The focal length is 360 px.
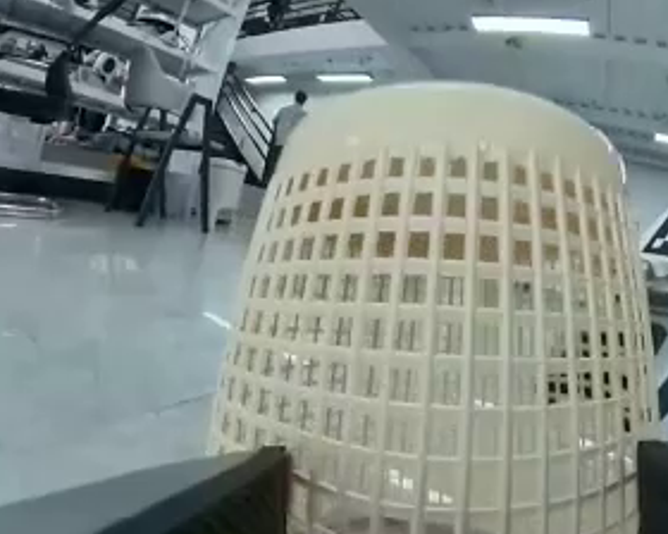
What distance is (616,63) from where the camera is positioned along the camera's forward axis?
123.36 inches

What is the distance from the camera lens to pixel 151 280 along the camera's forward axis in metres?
0.92

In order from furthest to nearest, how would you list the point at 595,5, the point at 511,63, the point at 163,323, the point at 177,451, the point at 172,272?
the point at 511,63
the point at 595,5
the point at 172,272
the point at 163,323
the point at 177,451

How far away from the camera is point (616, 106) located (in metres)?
4.10

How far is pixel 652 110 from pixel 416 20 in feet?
12.37

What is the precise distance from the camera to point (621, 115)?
4250 mm

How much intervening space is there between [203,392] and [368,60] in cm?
597.6

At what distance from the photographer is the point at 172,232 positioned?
1713 mm

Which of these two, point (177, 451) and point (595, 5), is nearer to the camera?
point (177, 451)

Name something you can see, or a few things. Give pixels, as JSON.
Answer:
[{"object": "wastebasket", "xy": [442, 480]}]

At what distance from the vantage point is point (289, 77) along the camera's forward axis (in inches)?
258.19

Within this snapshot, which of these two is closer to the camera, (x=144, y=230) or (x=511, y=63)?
(x=144, y=230)

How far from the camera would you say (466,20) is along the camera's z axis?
3.68m

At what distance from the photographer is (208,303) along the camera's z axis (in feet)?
2.70

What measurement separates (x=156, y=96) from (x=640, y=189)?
670.0 cm

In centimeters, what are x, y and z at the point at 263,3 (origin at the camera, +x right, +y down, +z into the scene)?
(-168.5, -505.3, 649.0)

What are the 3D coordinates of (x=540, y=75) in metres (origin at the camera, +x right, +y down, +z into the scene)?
(2.776, -2.881, 4.254)

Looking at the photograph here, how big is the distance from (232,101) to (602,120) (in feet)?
21.40
